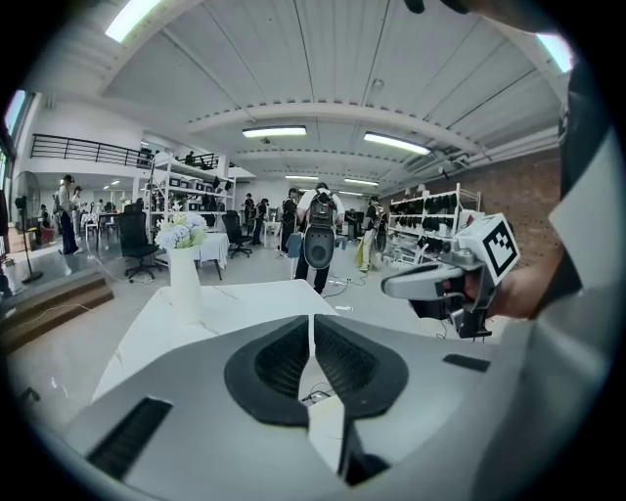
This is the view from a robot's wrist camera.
The camera is separated from point (229, 159) by 12.1 feet.
Checking point (421, 326) against point (393, 187), the farther from the camera turns out to be point (393, 187).
The distance between the lens and point (332, 158) is 12.5 feet.
The depth of point (347, 114) is 5.7 feet.
